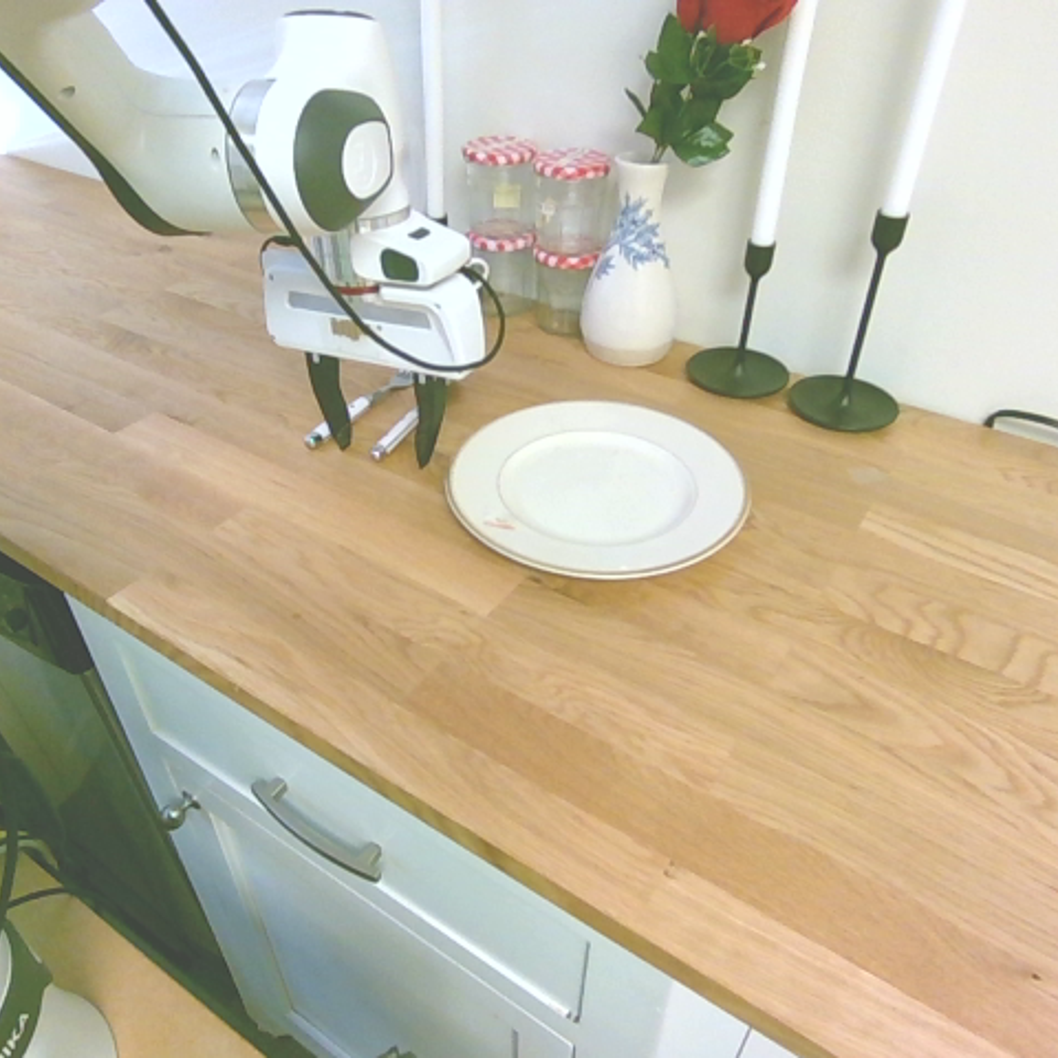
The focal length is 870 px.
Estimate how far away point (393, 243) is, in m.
0.637
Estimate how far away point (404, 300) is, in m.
0.663
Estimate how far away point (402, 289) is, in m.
0.652
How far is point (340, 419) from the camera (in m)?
0.780
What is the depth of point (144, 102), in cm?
53.6
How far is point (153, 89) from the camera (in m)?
0.541
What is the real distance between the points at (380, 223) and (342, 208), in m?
0.091
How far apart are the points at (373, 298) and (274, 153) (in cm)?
17.1
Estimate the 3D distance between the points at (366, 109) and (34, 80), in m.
0.187
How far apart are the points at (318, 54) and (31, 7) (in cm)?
20.8
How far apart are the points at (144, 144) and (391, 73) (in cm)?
17.8
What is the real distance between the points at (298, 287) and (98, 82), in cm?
23.4
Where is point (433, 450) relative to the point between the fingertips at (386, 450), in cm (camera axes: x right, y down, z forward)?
4.4, 0.2, -2.5
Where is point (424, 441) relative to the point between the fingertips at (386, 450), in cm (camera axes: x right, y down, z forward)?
3.8, -0.4, -4.2
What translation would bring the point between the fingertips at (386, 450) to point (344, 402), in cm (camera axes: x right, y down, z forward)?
-3.7, -4.3, -0.8
